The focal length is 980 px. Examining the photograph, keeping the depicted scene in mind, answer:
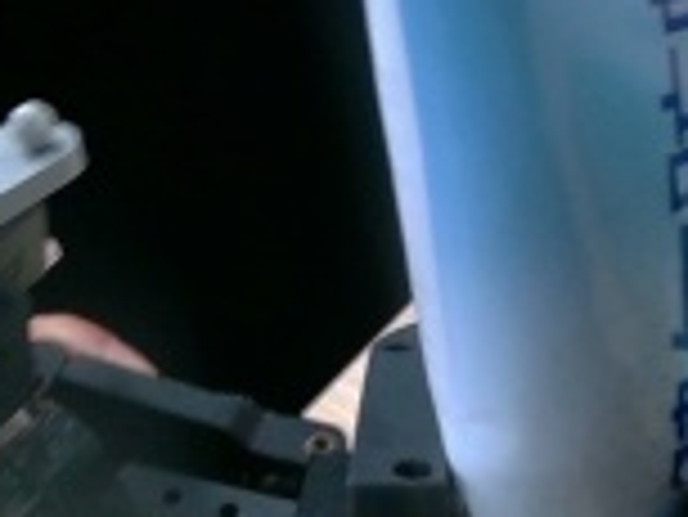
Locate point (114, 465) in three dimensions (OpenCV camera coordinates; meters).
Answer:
(-0.040, 0.036, 0.173)

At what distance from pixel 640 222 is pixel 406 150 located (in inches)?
0.66

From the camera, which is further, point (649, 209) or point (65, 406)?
point (65, 406)

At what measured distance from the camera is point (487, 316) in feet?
0.227

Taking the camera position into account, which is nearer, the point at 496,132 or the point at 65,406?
the point at 496,132

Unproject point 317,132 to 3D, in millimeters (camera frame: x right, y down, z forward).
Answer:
(-30, -157, 1263)

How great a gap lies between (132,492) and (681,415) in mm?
111

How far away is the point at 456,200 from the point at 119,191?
1.159m

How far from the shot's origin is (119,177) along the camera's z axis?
1191 millimetres

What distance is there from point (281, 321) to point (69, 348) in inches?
42.74

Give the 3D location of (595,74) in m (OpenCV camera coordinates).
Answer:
(0.016, -0.012, 0.061)

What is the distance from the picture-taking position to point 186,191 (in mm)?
1217

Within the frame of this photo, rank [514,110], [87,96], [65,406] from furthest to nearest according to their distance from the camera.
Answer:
[87,96]
[65,406]
[514,110]

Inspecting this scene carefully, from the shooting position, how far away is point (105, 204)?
118.8cm

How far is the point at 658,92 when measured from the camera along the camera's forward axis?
0.203 feet

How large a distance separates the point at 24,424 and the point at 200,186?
3.486 feet

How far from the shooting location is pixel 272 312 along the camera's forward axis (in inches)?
49.63

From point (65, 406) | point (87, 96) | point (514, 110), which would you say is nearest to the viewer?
point (514, 110)

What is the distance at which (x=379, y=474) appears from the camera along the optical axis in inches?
3.02

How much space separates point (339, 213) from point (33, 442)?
1117 millimetres

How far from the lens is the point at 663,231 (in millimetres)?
66

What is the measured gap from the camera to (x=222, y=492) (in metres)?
0.162
